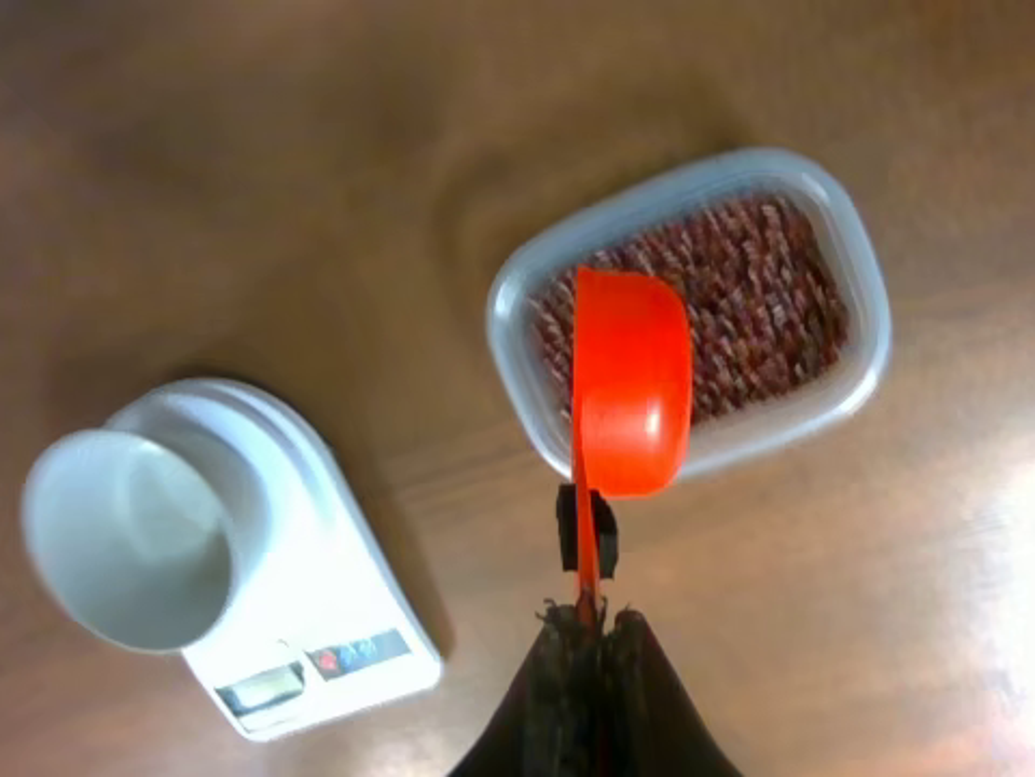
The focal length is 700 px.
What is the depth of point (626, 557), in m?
0.40
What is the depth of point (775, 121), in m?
0.34
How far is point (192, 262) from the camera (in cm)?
40.5
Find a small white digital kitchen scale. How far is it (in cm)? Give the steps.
Location: (318, 648)
Edges: (167, 386), (343, 716)
Span in the image = √((343 - 167)² + (716 - 386)²) = 374 px
Actual span ≈ 22.5 cm
Distance = focal length × actual span / span in the image = 700 × 22.5 / 374 = 42.1 cm
